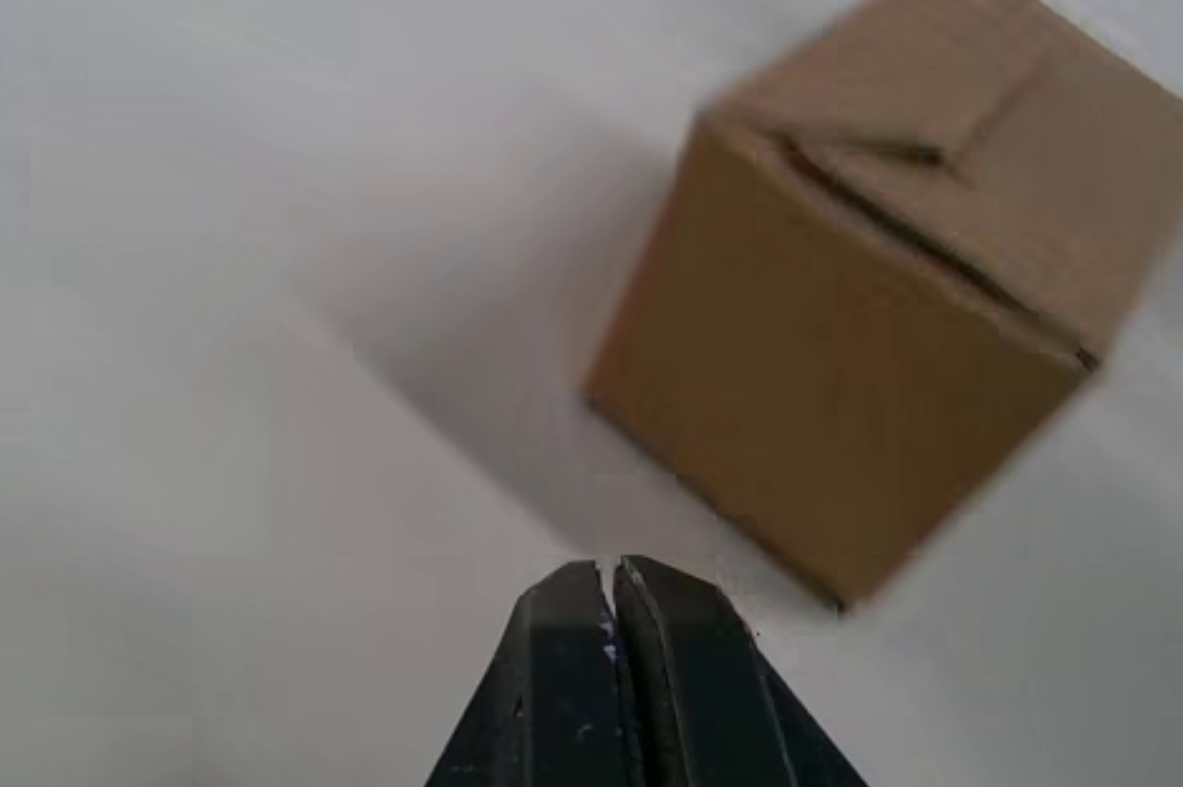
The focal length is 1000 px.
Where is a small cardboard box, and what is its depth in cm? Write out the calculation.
Position in the image: (914, 225)
Endpoints: (714, 107), (1064, 399)
Size in pixels = √((1064 - 714)² + (399 - 107)²) = 456 px
Actual size ≈ 6.4 cm
Depth = focal length · actual size / size in pixels = 1000 · 6.4 / 456 = 14.0 cm
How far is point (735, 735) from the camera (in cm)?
6.5
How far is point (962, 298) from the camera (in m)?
0.135
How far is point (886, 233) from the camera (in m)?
0.139
